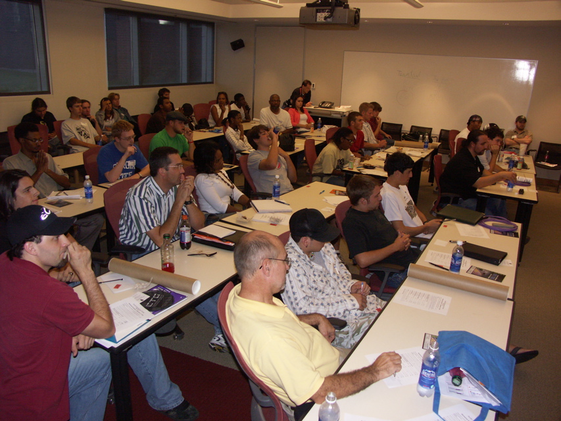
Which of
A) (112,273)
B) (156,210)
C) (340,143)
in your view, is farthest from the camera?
(340,143)

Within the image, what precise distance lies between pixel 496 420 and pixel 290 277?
1211mm

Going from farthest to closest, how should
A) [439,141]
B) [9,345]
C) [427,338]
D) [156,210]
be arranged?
[439,141] > [156,210] > [427,338] > [9,345]

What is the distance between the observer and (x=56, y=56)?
7926 mm

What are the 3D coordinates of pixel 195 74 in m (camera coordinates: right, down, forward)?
(-2.34, -3.75, 11.78)

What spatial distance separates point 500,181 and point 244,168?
328cm

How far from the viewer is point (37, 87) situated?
779 centimetres

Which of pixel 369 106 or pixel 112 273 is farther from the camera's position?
pixel 369 106

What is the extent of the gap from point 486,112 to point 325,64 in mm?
4055

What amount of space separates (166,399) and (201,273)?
774mm

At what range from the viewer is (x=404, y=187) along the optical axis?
4324 millimetres

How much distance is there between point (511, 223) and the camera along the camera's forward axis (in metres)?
3.93

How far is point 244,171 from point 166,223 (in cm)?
210

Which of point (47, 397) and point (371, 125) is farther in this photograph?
point (371, 125)

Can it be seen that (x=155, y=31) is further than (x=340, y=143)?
Yes

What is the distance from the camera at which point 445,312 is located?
8.15 ft

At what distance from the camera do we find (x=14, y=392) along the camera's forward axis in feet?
5.74

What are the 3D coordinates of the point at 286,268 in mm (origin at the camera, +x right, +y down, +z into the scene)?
(28, 268, 1988)

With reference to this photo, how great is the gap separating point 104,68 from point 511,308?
883 cm

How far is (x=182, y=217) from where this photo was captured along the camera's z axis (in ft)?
10.8

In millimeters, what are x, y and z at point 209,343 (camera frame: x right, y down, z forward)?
(-563, 1051, 3381)

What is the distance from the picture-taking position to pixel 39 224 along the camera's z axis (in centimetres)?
186

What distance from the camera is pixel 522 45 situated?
29.2 feet
